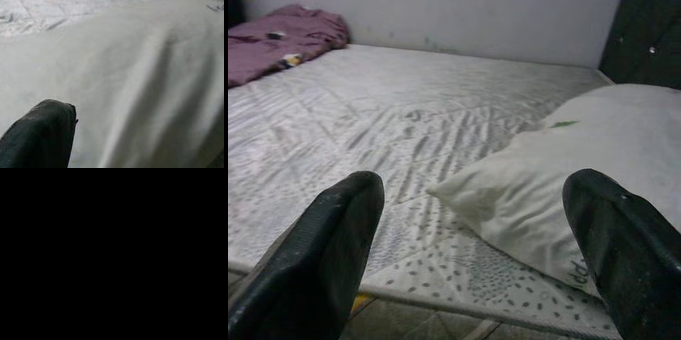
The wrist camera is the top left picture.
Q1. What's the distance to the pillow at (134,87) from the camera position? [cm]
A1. Its depth is about 28.0 cm.

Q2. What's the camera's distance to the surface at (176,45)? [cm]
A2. Its depth is about 34.2 cm.

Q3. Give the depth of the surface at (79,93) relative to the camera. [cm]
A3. Looks like 27.6 cm.

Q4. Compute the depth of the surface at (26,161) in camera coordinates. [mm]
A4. That's 67 mm.

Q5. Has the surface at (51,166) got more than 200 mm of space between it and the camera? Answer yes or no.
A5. No

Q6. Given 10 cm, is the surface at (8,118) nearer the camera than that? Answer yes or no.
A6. No

